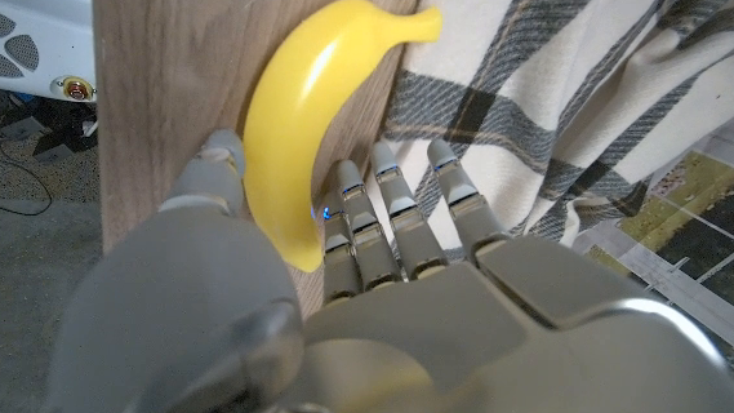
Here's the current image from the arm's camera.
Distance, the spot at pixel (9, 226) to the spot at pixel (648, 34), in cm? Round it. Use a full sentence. The actual distance between the spot at pixel (9, 226) and the spot at pixel (648, 34) is close to 131cm.
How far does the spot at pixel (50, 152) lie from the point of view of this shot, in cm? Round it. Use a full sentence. The estimated depth of the spot at pixel (50, 152) from the camera is 63cm.
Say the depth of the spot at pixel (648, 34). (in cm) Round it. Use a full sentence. The depth of the spot at pixel (648, 34) is 29cm.
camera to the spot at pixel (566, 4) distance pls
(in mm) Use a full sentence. The estimated depth of the spot at pixel (566, 4) from the camera is 183mm.
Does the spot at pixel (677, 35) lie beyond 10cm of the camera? yes
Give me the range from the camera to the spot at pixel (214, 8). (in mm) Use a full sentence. Looking through the camera, the spot at pixel (214, 8) is about 109mm away.
